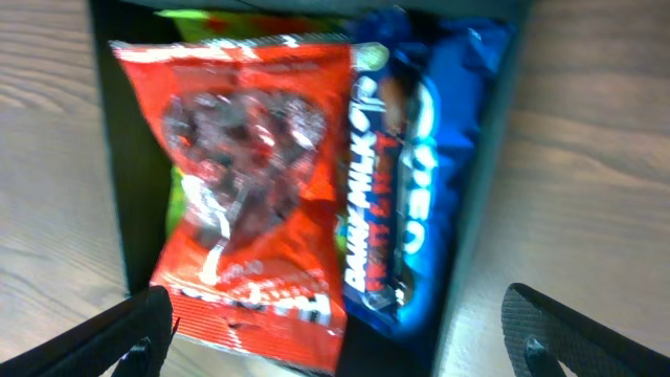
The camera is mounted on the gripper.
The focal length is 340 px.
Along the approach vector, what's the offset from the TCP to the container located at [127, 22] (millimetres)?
127

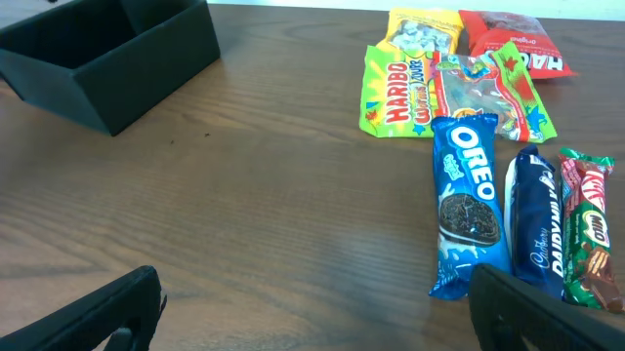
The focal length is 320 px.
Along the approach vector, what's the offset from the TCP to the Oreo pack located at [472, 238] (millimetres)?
91

